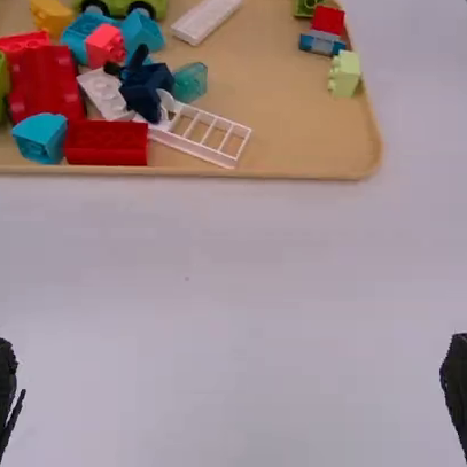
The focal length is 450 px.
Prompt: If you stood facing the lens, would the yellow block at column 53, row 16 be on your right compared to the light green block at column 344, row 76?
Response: yes

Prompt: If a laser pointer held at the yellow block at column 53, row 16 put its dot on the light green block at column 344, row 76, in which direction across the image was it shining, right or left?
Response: right

